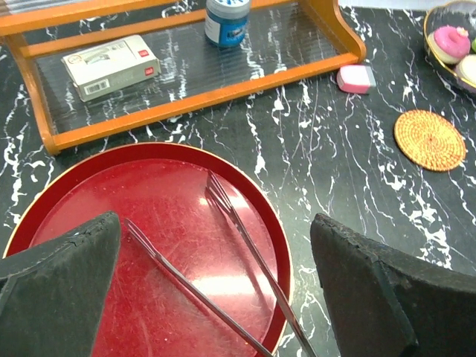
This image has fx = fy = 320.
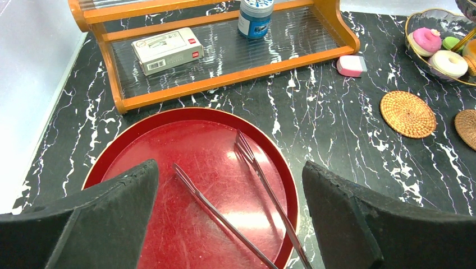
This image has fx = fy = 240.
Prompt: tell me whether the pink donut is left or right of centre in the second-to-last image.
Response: Right.

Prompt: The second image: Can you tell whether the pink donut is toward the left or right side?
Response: Right.

